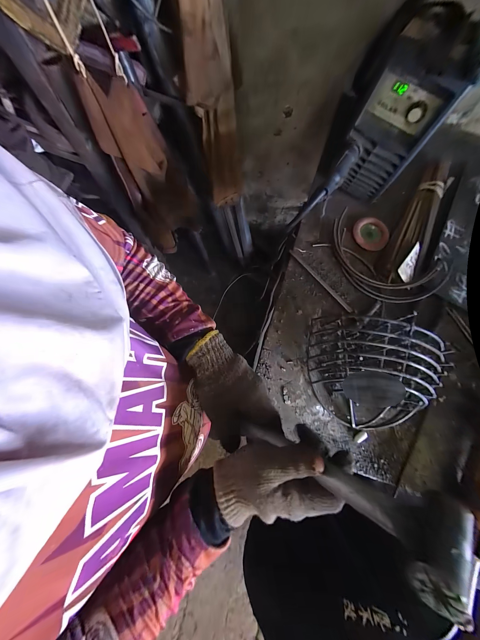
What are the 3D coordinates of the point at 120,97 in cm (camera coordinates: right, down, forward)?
(-25.3, -47.1, 45.7)

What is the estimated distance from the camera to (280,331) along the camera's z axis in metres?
0.433

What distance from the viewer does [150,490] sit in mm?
231

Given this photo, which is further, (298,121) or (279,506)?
(298,121)

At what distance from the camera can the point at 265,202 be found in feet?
3.598

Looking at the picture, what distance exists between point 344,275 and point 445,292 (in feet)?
0.688

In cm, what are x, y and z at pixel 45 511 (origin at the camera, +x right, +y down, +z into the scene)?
(-11.5, 11.3, 12.7)

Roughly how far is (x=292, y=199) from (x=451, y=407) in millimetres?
986

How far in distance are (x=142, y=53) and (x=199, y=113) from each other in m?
0.243

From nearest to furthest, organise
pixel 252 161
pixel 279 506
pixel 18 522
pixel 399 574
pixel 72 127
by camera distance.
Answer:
pixel 18 522
pixel 279 506
pixel 72 127
pixel 399 574
pixel 252 161

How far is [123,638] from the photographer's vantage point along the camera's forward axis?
0.633 feet

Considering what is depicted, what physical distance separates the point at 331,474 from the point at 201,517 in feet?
0.466

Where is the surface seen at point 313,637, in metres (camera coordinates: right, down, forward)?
(0.200, 0.859, 0.584)

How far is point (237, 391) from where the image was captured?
0.929 feet

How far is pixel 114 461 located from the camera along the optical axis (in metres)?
0.193

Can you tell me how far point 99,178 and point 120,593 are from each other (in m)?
0.896

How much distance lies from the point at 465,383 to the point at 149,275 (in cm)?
63.2

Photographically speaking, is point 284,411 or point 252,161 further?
point 252,161

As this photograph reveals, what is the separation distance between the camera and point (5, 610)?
0.387ft

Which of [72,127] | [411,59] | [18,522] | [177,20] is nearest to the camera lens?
[18,522]

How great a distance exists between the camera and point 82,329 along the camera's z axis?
0.499 feet

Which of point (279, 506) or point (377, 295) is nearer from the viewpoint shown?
point (279, 506)

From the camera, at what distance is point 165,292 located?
30.2cm
